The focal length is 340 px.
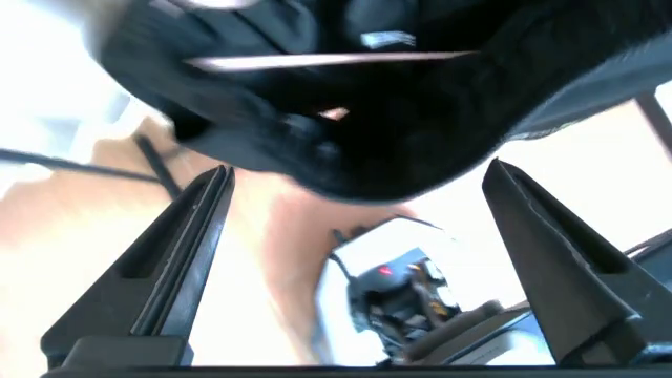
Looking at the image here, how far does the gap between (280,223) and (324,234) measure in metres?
0.178

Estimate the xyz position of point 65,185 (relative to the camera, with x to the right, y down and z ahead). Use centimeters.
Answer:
(-104.9, -2.5, 132.8)

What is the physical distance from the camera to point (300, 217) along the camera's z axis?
133.9cm

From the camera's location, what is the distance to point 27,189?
1319mm

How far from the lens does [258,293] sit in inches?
51.14

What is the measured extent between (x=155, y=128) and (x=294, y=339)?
0.971 m

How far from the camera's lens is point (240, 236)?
133.0cm

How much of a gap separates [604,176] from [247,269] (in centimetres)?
143.7

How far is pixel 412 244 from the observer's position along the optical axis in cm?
103.4

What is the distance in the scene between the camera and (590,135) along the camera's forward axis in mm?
1343

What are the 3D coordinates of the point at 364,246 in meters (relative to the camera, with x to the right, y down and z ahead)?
(0.096, 0.168, 1.055)

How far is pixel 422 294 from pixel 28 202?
1.503 meters

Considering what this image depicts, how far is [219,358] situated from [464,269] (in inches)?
36.42

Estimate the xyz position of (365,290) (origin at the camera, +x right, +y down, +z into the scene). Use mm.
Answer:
(99, 301, 1043)

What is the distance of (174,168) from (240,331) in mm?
674

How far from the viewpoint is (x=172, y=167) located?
52.48 inches

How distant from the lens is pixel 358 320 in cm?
102.4

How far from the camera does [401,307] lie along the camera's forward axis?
3.393ft
